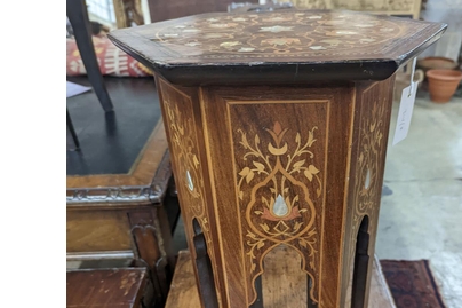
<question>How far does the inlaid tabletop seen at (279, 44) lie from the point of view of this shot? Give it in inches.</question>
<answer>The depth of the inlaid tabletop seen at (279, 44) is 24.4 in.</answer>
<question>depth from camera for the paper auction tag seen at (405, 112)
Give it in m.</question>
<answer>The paper auction tag seen at (405, 112) has a depth from the camera of 0.736 m.</answer>
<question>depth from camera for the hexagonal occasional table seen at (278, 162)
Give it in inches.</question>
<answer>The distance from the camera to the hexagonal occasional table seen at (278, 162) is 24.4 in.</answer>
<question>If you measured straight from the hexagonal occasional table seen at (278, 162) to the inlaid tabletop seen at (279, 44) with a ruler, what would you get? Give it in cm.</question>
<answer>As the crow flies, the hexagonal occasional table seen at (278, 162) to the inlaid tabletop seen at (279, 44) is 13.3 cm.</answer>
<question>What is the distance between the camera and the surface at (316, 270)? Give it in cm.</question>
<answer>The surface at (316, 270) lies at roughly 67.8 cm from the camera.</answer>
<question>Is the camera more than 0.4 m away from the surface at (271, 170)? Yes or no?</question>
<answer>Yes</answer>
